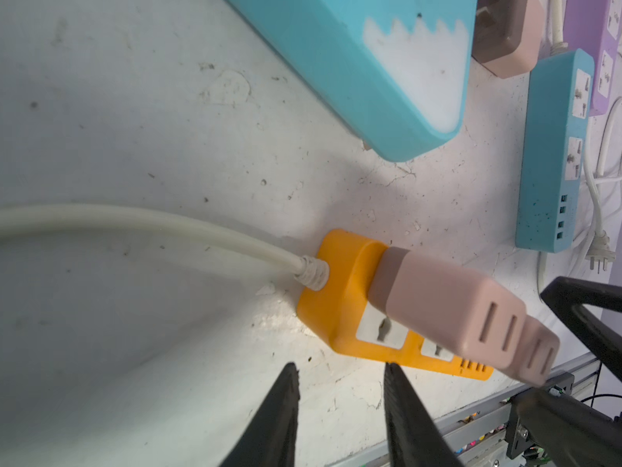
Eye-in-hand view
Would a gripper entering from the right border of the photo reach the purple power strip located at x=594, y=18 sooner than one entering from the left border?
Yes
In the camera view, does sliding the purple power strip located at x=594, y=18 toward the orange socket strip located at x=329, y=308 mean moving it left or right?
Left
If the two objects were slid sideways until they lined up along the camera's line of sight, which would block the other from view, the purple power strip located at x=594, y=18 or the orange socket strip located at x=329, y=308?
The orange socket strip
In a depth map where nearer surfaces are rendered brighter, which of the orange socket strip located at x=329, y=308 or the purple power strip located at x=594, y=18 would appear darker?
The purple power strip
